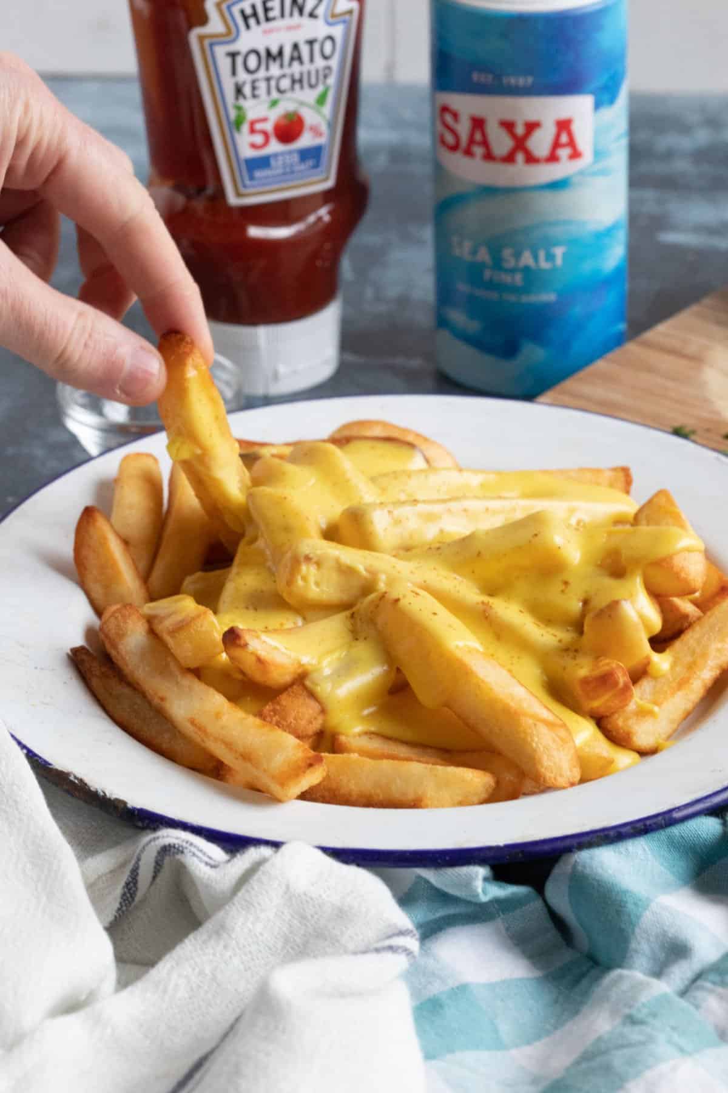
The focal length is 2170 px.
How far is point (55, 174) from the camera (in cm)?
63.8
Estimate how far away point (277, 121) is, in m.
0.776
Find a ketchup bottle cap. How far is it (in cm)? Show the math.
Location: (282, 351)
Endpoints: (216, 359), (338, 342)
Span in the image = sqrt((338 - 216)^2 + (359 - 342)^2) = 123 px
Physical span ≈ 4.8 cm
Distance from the camera = focal length * physical span / span in the image = 2170 * 4.8 / 123 = 84.7 cm
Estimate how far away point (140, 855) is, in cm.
53.2
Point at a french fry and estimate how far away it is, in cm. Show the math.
Location: (457, 519)
Endpoints: (340, 528), (632, 504)
Span in the image = sqrt((632 - 340)^2 + (528 - 504)^2) = 293 px
Physical span ≈ 8.2 cm
Distance from the camera = focal length * physical span / span in the image = 2170 * 8.2 / 293 = 60.7 cm
